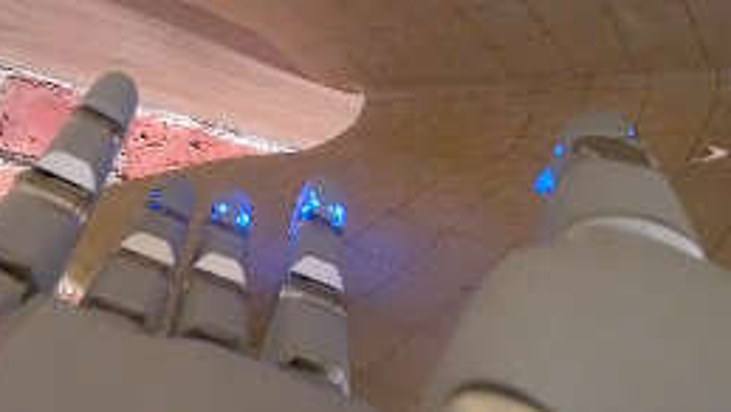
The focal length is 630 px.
100 centimetres: is point (272,142) farther than that from the camera?

no

In this picture, how far from the camera is point (21,15)? Use cm. Roughly is fine. Digits only.

35

If you stretched a string from point (182,86) straight to point (272,142), how long would it be? Use cm. Roughly is fine. Digits only.

11

Estimate how far from the lens point (213,18) is. Use cm. Roughly is fine. Digits only.

32

How far off is point (292,122) from whoever took this picture? Use cm. Roughly is fine. Digits only.

48

Work out how far point (246,128) is from point (213,18). Use cm. Roughly is fine. Digits only.

20

From the camera, how far is point (182,86)? Use cm. Roughly is fine. Digits only.

43

